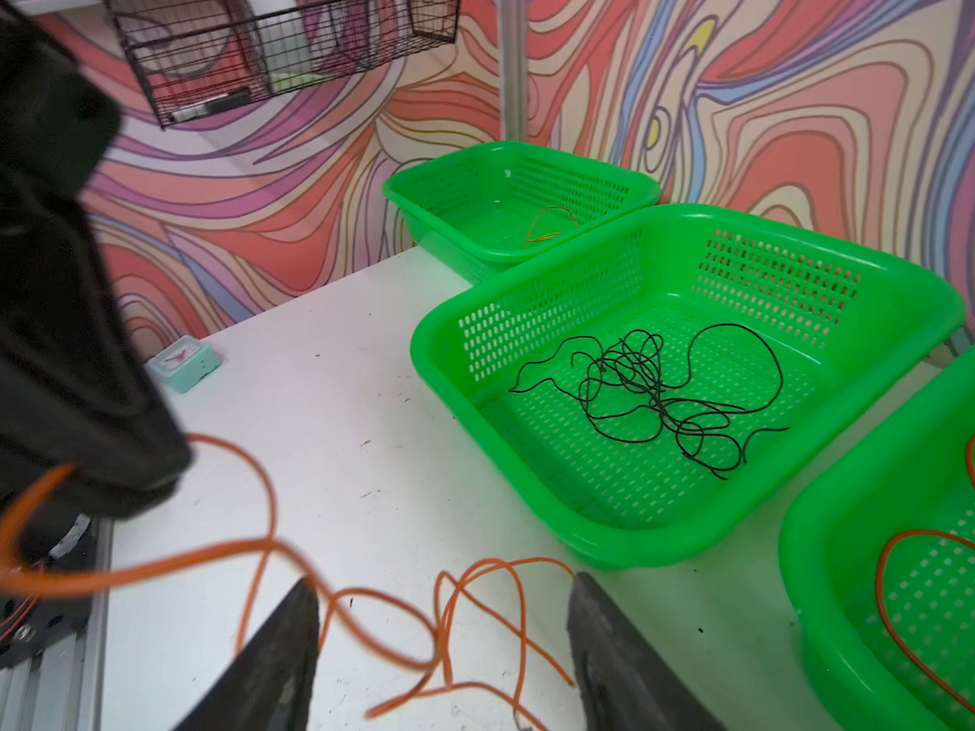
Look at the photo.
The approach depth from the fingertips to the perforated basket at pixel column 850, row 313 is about 0.265 m.
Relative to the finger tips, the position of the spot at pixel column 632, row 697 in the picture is lower.
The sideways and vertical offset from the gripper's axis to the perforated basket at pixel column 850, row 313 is 0.357 m to the right and 0.036 m down.
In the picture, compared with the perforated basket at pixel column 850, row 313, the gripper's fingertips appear lower.
